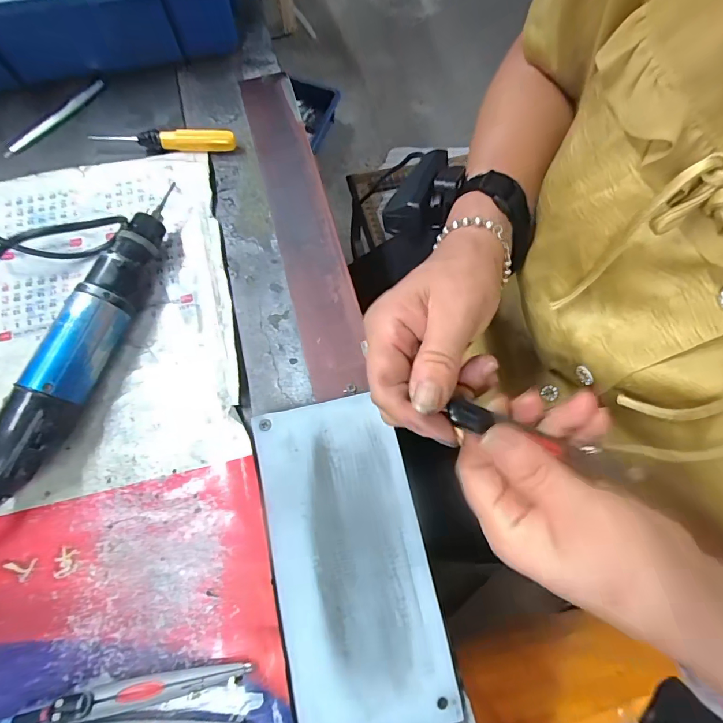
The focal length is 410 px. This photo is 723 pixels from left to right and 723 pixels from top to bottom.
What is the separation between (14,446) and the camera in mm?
250

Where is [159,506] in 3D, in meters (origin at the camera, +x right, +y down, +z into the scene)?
(-0.134, 0.096, 0.273)

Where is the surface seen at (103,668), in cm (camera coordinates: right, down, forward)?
(-15.3, 18.2, 24.5)

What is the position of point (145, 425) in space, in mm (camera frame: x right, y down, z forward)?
(-151, 45, 290)

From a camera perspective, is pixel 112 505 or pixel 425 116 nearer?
pixel 112 505

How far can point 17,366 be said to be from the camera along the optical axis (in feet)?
1.00

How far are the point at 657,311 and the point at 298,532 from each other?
0.775ft

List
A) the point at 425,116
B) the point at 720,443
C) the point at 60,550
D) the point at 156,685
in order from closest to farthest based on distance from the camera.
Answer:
1. the point at 720,443
2. the point at 156,685
3. the point at 60,550
4. the point at 425,116

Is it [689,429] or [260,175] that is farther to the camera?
[260,175]

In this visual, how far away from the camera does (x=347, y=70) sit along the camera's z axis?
1238mm

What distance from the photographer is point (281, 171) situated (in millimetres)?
350

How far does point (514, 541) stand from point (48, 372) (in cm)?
28.9

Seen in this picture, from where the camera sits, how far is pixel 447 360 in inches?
7.99

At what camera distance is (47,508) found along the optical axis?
27.4 centimetres

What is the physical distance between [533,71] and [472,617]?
0.68 metres

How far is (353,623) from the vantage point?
245mm

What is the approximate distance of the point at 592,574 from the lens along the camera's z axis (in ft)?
0.57

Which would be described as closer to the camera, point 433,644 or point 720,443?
point 720,443

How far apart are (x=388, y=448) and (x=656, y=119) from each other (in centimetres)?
21.9

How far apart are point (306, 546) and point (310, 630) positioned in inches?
1.81

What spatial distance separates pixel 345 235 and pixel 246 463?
0.96m

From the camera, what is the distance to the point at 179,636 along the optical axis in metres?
0.25

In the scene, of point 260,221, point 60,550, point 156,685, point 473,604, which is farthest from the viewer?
point 473,604
